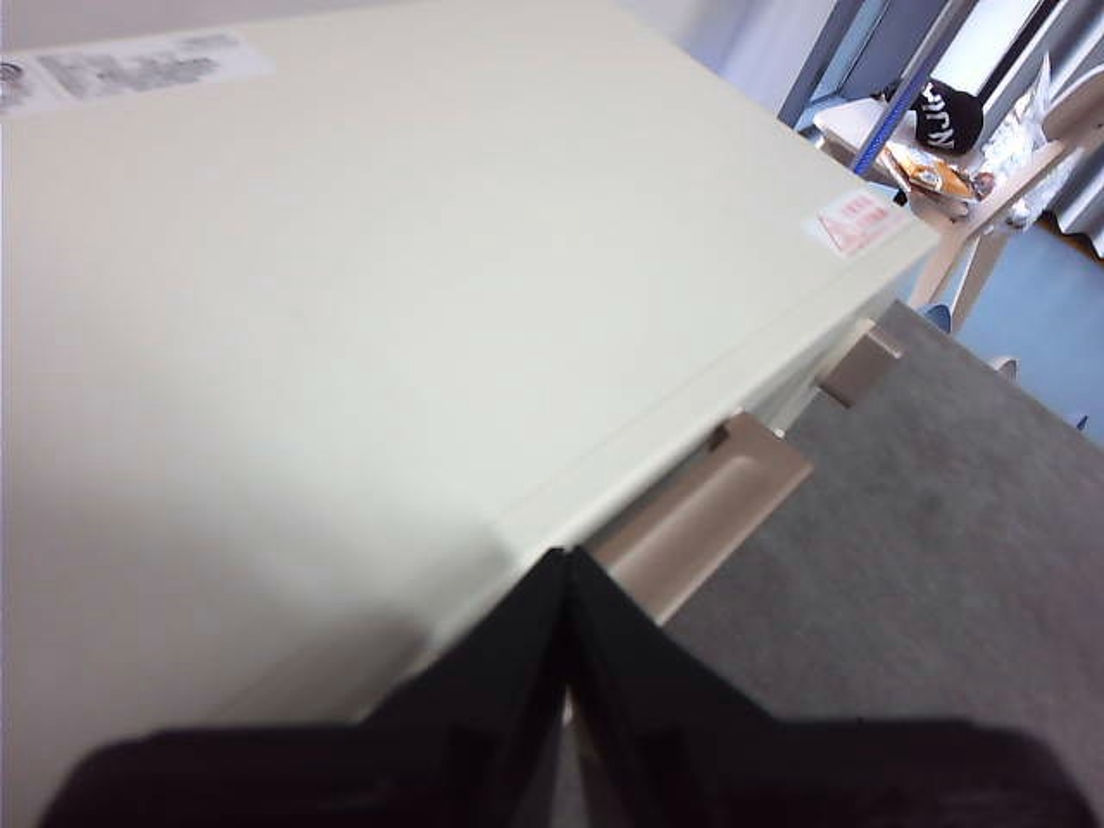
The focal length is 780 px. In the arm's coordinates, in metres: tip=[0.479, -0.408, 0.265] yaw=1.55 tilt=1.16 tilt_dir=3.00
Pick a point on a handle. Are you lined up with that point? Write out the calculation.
Handle: at (673, 544)
Spot straight below the gripper: (524, 694)
Offset right in the image ≈ 0.037 m
Offset up in the image ≈ 0.046 m
Image right, in the arm's axes = (cos(yaw), sin(yaw)) = (cos(1.55), sin(1.55)) = (0.021, 1.000)
Image up, in the arm's axes = (-sin(yaw), cos(yaw)) = (-1.000, 0.021)
Move = offset right × image right + offset up × image up = 0.037 × (0.021, 1.000) + 0.046 × (-1.000, 0.021) = (-0.045, 0.038) m
Target = tip + move = (0.479, -0.408) + (-0.045, 0.038) = (0.434, -0.370) m
Distance to move = √((-0.045)² + 0.038²) = 0.059 m
Lined up (within 0.02 m)? 0.059 ≥ 0.02, so no
